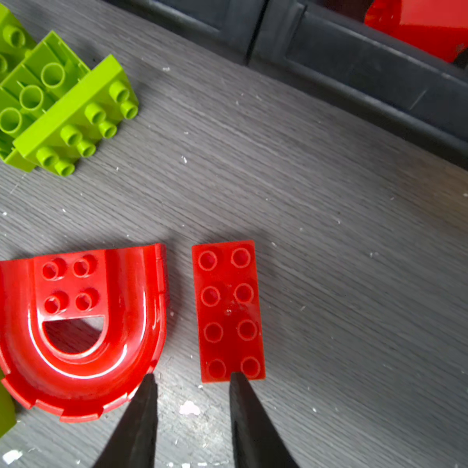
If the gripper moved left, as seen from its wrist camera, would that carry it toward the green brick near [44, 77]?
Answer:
yes
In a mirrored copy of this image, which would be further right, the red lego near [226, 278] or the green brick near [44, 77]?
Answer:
the green brick
